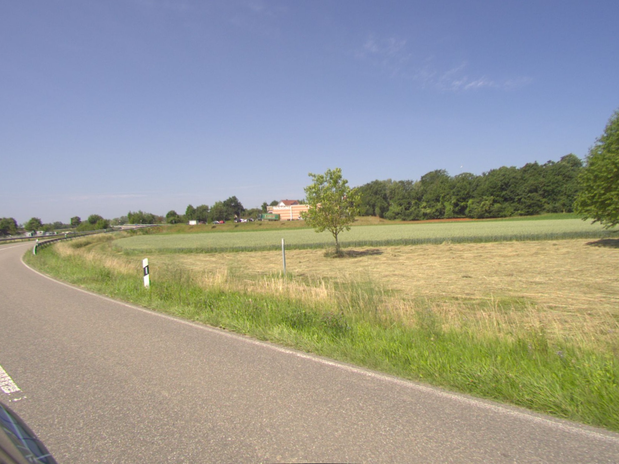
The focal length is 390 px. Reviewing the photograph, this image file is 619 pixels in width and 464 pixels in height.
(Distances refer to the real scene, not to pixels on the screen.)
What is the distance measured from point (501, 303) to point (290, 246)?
29.0 meters

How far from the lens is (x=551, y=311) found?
1000 cm

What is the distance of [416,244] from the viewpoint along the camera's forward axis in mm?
37012

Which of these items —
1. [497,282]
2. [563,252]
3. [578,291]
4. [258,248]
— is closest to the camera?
[578,291]

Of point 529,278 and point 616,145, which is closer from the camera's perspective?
point 529,278

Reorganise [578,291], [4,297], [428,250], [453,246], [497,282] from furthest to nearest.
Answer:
[453,246] → [428,250] → [497,282] → [578,291] → [4,297]

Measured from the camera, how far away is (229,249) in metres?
39.6

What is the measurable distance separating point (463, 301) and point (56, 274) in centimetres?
1572

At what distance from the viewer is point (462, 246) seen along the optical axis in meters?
33.7

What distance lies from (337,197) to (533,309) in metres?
18.3

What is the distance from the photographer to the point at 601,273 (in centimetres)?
1690

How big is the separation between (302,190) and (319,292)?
16314mm

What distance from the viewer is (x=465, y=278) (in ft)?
54.3

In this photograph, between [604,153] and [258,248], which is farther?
[258,248]

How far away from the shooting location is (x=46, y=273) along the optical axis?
55.4 feet

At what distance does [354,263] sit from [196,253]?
2014 cm

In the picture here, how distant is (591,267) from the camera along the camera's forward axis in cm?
1872

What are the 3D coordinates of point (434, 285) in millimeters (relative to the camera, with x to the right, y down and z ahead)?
(4864, 2016, 14826)

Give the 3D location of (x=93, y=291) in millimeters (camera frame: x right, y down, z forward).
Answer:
(-6334, 1702, 11474)

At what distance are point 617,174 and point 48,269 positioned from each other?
34680mm

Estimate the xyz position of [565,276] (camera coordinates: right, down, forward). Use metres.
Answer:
(11.18, 1.90, 16.56)

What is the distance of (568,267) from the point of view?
1902 centimetres
